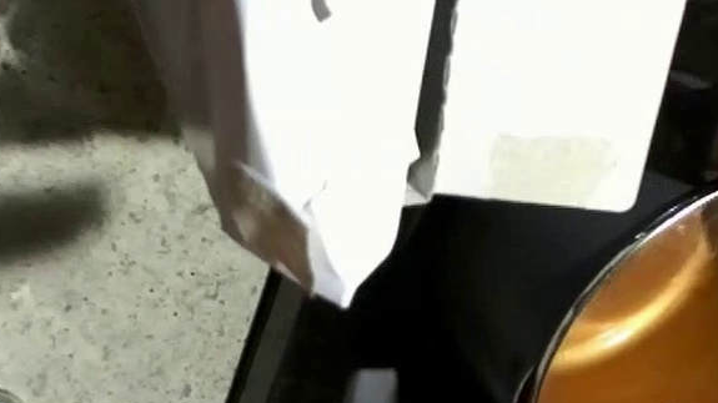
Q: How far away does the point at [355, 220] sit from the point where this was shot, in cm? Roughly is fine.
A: Around 25 cm
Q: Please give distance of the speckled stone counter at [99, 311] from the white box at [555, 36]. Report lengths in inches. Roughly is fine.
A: Around 16 in
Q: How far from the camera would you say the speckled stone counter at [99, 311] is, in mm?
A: Around 571 mm
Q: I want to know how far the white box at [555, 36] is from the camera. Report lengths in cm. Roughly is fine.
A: Around 23 cm
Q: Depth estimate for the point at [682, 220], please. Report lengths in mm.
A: Around 400 mm
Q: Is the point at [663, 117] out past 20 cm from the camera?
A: Yes
